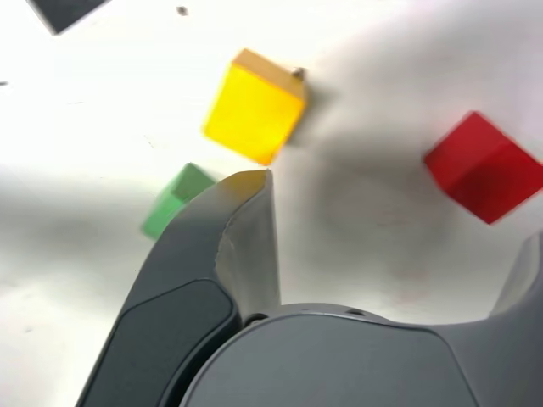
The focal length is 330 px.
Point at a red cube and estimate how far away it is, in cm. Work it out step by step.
Position in the image: (484, 167)
Opposite edges: (443, 138), (522, 202)
Span in the image = √((522 − 443)² + (202 − 138)²) = 102 px
True span ≈ 5.4 cm
Distance = focal length × true span ÷ span in the image = 330 × 5.4 ÷ 102 = 17.5 cm
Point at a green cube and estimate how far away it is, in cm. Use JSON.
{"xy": [174, 202], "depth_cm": 19.5}
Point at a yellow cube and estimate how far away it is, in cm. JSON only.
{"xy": [254, 107], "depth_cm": 15.9}
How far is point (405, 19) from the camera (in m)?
0.168
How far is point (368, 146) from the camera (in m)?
0.208
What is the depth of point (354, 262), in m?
0.265
